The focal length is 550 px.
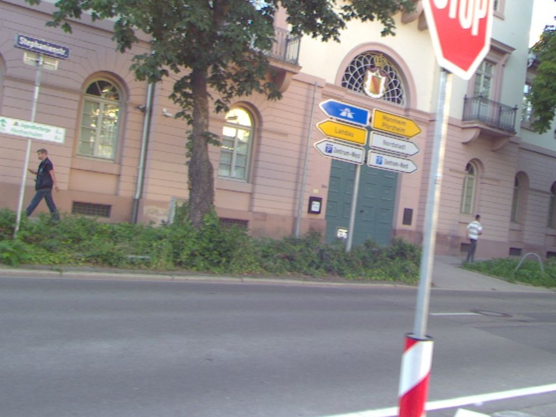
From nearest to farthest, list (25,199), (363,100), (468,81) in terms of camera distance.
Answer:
(468,81) < (25,199) < (363,100)

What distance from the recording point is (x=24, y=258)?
9.33m

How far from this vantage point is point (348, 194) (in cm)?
2061

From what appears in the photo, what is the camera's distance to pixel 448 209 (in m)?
22.2

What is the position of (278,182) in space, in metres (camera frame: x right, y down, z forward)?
(0.03, -0.84, 18.31)

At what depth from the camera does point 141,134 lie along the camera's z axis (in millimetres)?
16687

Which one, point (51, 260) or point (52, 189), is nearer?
point (51, 260)

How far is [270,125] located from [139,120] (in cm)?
401

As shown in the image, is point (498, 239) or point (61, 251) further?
point (498, 239)

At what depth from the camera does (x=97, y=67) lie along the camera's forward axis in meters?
16.0

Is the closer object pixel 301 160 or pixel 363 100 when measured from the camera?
pixel 301 160

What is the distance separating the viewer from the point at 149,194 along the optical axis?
1635 centimetres

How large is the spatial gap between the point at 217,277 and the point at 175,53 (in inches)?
162

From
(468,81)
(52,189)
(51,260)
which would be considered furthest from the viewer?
(52,189)

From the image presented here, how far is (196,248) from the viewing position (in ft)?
36.8

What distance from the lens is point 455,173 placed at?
73.1ft

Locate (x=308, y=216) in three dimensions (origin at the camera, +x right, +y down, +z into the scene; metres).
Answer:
(1.10, 0.27, 19.38)

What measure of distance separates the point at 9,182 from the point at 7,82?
244 cm

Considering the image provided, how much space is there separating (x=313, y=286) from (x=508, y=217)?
15.9 meters

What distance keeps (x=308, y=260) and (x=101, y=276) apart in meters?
4.76

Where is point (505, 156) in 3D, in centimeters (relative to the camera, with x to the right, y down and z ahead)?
(1026, -228, 2376)

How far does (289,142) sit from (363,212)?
4516 millimetres

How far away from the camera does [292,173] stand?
1856 cm
